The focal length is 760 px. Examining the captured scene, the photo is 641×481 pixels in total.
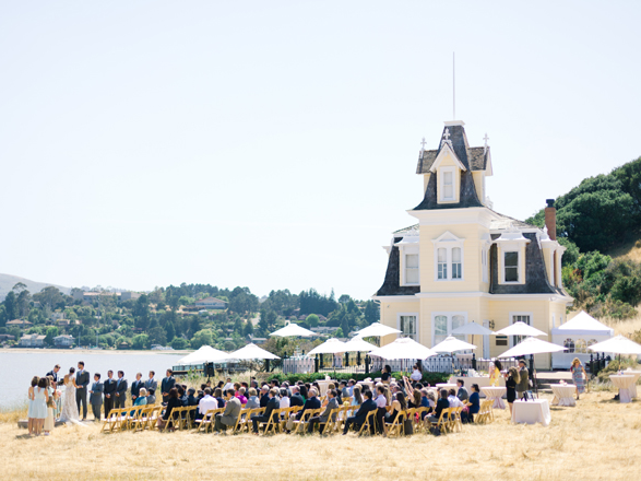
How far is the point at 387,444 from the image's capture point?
18.4 m

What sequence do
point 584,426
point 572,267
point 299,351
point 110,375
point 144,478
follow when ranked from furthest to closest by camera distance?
1. point 572,267
2. point 299,351
3. point 110,375
4. point 584,426
5. point 144,478

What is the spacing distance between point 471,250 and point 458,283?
5.40ft

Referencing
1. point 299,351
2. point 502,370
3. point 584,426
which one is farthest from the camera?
point 299,351

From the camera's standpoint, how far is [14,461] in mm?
16942

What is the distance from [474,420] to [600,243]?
5702 centimetres

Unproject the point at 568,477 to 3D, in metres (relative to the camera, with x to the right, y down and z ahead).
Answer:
(4.61, 4.39, 14.10)

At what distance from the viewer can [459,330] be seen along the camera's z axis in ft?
108

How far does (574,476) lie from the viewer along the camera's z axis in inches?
559

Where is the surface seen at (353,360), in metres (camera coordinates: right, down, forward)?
(1.80, 6.57, 41.69)

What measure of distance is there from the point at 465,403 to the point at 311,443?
5.54 m

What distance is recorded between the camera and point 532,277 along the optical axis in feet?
121

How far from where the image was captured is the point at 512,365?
31588 mm

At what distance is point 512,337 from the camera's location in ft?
118

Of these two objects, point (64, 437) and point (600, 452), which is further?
point (64, 437)

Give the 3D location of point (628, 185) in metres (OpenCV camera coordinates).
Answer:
(31.43, -5.63, 77.41)

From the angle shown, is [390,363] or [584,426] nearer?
[584,426]

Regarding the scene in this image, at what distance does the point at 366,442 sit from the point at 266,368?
54.9 ft

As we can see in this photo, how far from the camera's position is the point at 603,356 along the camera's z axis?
33.7 metres

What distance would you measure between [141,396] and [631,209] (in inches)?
2535

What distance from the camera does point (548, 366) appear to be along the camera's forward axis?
117 feet

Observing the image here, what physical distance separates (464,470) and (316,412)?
257 inches

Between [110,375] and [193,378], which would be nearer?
[110,375]
